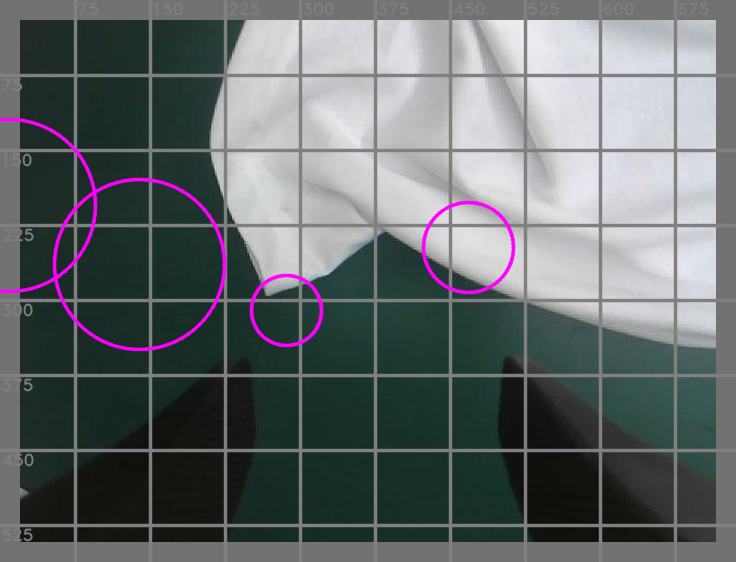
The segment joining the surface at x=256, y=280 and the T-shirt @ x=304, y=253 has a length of 2.8 centimetres.
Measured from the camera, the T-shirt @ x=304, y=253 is 23.0 centimetres away.
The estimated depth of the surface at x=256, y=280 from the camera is 24.0 centimetres.
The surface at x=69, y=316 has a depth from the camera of 25.7 centimetres.
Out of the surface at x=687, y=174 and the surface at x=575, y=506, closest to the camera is the surface at x=575, y=506.
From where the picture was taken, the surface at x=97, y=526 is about 6.2 centimetres away.
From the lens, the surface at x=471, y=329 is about 22.9 centimetres away.
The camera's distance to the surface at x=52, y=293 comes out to 25.6 centimetres.
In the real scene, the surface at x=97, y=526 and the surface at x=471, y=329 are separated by 18.3 centimetres, point to point.
